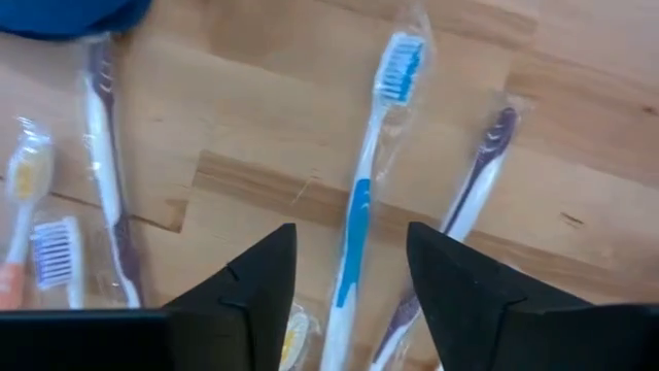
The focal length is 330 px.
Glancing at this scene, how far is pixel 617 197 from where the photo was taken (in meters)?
0.155

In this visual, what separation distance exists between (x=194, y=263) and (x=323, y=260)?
0.064m

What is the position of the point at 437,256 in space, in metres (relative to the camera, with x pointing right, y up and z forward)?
(0.027, -0.018, 0.084)

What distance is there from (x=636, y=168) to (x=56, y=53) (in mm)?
276

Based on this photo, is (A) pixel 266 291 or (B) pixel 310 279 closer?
(A) pixel 266 291

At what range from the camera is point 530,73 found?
15.1 cm

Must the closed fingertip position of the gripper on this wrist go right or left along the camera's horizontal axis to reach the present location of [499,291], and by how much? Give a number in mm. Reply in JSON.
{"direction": "right", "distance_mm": 22}

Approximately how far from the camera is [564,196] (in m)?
0.156

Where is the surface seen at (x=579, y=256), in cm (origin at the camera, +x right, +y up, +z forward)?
(12.0, -3.5, 15.9)

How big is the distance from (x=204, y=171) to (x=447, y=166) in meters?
0.115

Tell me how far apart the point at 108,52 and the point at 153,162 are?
0.178ft

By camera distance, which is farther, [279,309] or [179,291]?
[179,291]

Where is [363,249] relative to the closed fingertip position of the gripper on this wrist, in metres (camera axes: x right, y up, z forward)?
(0.007, -0.013, 0.052)

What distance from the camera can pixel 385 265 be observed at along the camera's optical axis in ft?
0.531

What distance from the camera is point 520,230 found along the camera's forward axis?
0.159 meters

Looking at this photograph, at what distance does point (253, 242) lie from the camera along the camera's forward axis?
0.163 m

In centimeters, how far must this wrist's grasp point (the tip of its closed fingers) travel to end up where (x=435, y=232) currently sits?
2.4

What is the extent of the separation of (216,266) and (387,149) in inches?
3.94

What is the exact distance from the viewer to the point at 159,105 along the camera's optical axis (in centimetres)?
15.7

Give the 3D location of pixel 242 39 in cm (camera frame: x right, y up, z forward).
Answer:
(-3.9, 6.6, 15.3)

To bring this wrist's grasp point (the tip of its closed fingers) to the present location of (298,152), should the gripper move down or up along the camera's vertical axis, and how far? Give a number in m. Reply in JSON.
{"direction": "up", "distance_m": 0.033}

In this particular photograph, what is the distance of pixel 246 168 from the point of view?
15.9 centimetres

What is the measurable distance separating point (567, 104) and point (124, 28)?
0.205m

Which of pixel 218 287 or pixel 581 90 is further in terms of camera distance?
pixel 581 90

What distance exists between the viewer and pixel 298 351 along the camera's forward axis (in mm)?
166
